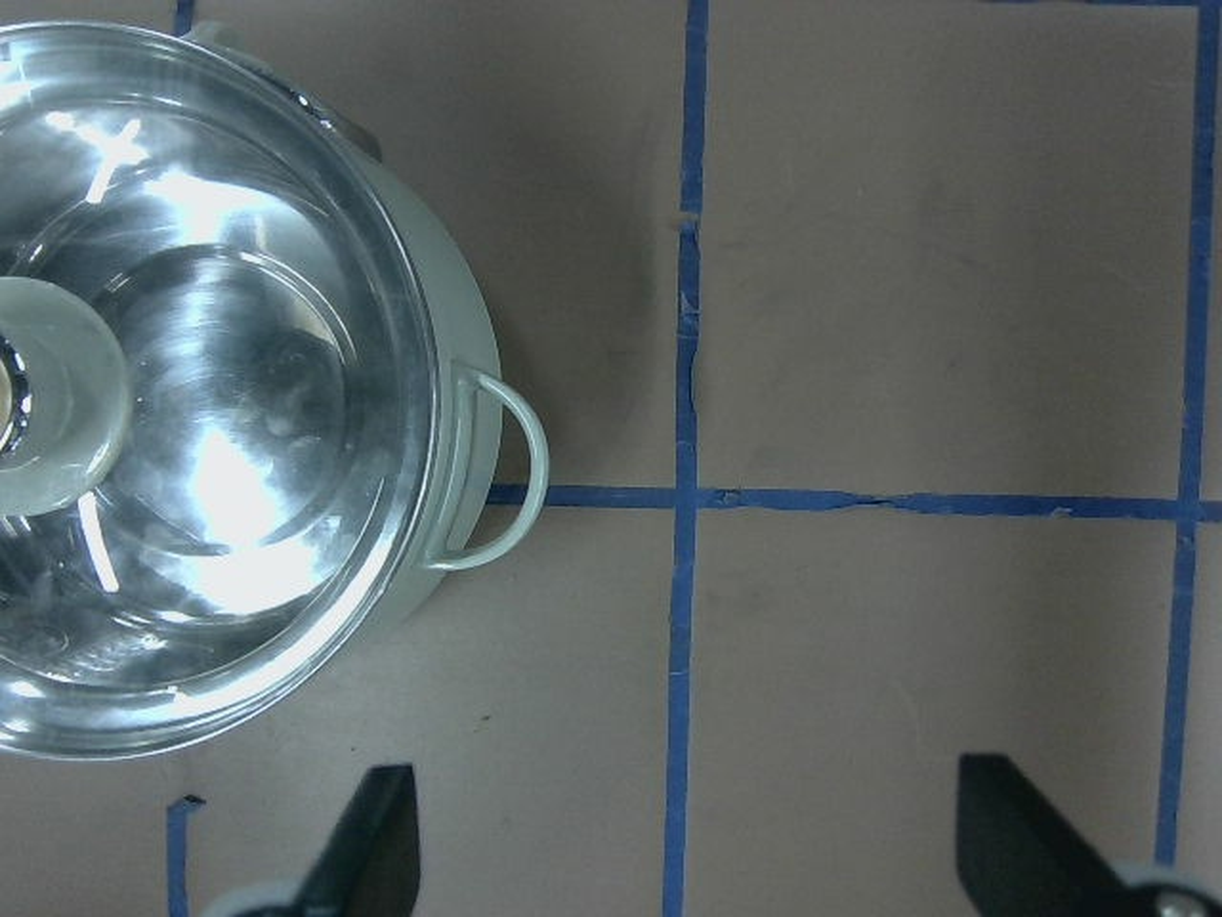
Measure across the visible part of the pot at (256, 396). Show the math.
Physical span ≈ 20.8 cm
Edge pixels: (273, 75), (273, 702)
Span in the image = 702 − 75 = 627 px
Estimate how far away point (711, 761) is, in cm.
42.3
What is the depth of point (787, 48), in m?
0.406
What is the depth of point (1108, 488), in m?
0.411
